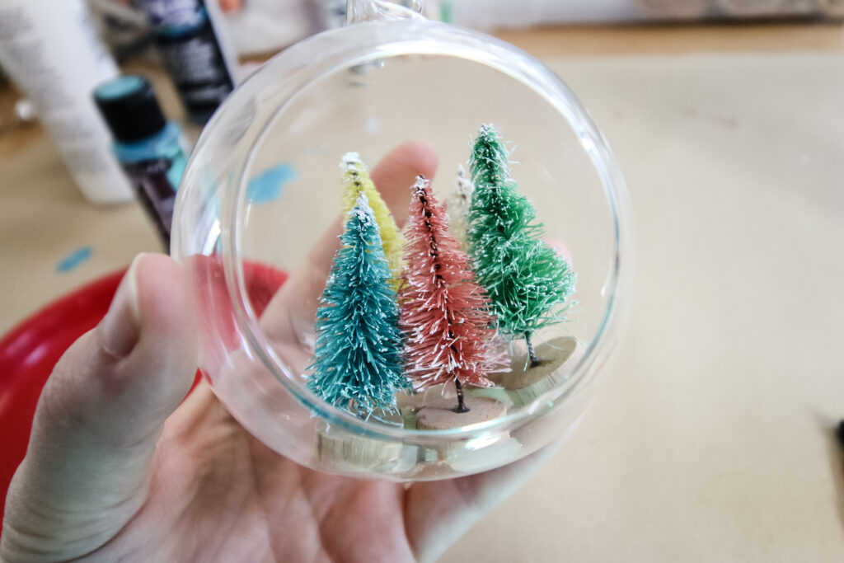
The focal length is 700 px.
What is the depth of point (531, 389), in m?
0.242
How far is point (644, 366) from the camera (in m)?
0.333
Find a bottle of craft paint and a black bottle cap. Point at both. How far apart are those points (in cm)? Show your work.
Bottle of craft paint: at (144, 145), depth ≈ 34.6 cm
Black bottle cap: at (130, 108), depth ≈ 33.3 cm
Gap in the image plane ≈ 1.5 cm
Depth gap = 34.6 - 33.3 = 1.3 cm
Distance = √(gap in the image plane² + depth gap²) = √(1.5² + 1.3²) = 2.0 cm
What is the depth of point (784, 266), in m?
0.366
